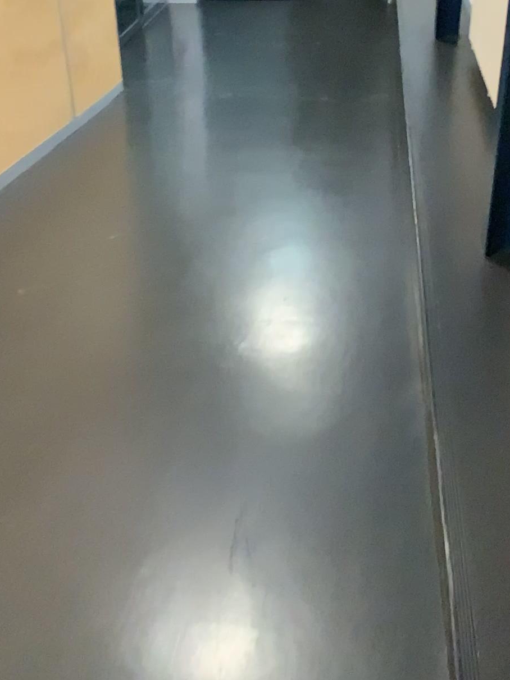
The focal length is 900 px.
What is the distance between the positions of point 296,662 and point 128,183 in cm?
327

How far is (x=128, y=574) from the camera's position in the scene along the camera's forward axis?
6.60 ft

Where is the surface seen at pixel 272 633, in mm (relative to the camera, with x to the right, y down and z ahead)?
(35, 591, 1840)

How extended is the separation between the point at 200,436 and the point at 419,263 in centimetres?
125

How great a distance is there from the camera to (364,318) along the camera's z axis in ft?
10.3

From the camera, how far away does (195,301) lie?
10.9ft

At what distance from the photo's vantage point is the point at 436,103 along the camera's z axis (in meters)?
4.78

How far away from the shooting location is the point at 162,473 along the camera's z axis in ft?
7.73

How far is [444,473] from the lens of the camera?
7.17 ft

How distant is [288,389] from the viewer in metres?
2.72

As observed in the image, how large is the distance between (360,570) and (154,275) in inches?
72.3

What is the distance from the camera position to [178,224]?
13.3 feet

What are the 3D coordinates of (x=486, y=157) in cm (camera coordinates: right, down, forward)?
(102, -80, 390)

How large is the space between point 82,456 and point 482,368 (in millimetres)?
1128

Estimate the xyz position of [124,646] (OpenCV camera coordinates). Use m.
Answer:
(-0.26, 0.61, 1.82)

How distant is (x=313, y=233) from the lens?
3876 mm
